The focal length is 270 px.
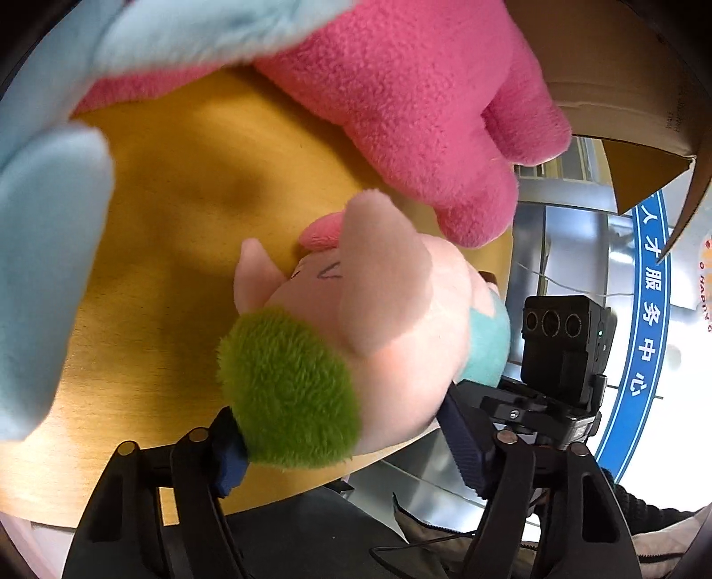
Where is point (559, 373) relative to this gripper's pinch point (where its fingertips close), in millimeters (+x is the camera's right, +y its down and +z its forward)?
(146, 14, 19)

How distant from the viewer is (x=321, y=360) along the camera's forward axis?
0.080 meters

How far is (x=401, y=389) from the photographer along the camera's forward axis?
87 millimetres

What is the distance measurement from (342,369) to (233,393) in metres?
0.038

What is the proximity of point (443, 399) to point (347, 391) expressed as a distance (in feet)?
0.145

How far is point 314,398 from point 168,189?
0.109 meters

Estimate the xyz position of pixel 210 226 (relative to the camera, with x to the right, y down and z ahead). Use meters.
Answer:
(-0.069, -0.037, 0.115)

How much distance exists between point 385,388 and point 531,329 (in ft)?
0.545

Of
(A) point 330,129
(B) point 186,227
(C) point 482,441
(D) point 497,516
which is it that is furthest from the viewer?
(A) point 330,129

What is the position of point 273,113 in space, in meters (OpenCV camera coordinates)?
(-0.045, -0.108, 0.123)

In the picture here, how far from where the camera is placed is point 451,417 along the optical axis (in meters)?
0.095

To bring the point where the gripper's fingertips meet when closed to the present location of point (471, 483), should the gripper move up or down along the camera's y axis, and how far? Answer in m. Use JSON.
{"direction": "down", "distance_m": 0.025}

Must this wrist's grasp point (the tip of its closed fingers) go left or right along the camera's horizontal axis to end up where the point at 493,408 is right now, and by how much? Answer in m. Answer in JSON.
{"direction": "right", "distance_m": 0.083}

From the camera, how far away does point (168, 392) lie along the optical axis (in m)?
0.110

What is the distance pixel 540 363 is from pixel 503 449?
0.138 metres

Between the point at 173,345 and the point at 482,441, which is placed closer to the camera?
the point at 482,441

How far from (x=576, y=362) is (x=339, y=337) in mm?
164

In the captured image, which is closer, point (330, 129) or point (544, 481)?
point (544, 481)

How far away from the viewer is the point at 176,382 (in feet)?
0.370

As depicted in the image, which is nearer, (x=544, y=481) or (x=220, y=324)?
(x=544, y=481)

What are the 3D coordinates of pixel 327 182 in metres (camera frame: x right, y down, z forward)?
(-0.017, -0.077, 0.161)

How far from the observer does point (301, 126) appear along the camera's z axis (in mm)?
138

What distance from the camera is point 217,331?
0.419 feet

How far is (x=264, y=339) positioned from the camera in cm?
8.4

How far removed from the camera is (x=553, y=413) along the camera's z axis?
13.7cm

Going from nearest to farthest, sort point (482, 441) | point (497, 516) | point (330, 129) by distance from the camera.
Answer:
point (497, 516)
point (482, 441)
point (330, 129)

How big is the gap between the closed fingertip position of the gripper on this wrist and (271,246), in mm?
81
